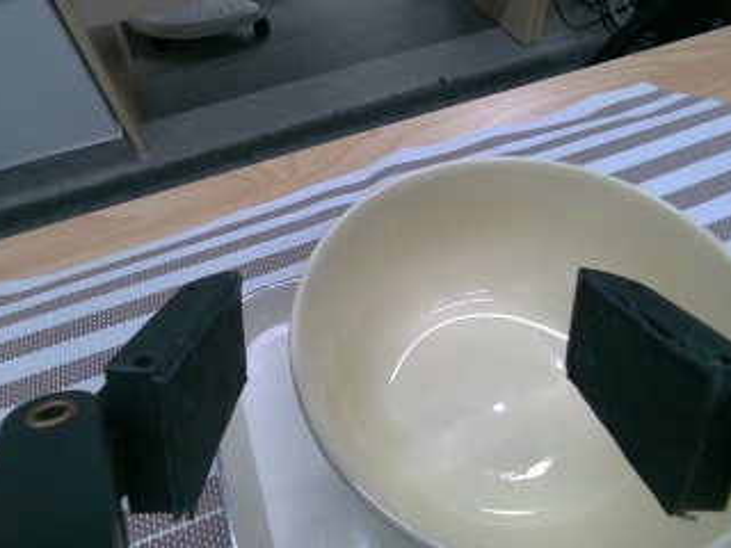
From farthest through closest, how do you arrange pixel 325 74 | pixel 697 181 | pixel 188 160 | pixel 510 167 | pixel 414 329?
pixel 325 74
pixel 188 160
pixel 697 181
pixel 414 329
pixel 510 167

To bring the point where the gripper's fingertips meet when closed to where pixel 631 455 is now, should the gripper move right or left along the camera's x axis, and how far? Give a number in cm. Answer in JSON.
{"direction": "right", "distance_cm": 3.7}

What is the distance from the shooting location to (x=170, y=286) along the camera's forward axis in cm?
22.7

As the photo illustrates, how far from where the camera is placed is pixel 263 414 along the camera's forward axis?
185 mm

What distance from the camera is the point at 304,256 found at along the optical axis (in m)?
0.23

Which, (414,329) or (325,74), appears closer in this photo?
(414,329)

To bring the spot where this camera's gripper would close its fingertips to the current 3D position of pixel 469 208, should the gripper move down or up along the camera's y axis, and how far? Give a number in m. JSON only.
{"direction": "up", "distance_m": 0.029}

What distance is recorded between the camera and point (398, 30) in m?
1.55

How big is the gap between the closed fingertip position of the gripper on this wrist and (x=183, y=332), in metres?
0.05

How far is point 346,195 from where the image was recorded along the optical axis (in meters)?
0.27

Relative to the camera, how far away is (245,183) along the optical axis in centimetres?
29.9

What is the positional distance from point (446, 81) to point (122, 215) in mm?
1246

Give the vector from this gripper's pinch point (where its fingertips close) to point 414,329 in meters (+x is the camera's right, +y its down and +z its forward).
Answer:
(0.011, 0.014, 0.077)

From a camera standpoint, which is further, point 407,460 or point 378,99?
point 378,99

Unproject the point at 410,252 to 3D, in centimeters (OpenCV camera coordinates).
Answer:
(1.5, -0.7, 16.6)

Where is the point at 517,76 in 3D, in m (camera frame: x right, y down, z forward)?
(0.425, -0.555, 1.391)

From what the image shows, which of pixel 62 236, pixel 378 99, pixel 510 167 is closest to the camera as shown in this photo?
pixel 510 167

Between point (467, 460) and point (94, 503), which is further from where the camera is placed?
point (467, 460)

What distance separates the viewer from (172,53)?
1.55 m

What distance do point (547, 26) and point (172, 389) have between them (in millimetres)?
1737

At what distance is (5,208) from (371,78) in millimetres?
975

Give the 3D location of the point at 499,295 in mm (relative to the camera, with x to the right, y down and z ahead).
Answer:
(50, 8, 185)

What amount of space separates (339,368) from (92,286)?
0.505ft

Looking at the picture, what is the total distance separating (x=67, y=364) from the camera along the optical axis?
204 millimetres

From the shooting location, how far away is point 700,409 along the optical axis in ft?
0.22

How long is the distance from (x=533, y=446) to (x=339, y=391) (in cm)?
7.6

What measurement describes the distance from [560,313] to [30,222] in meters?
1.25
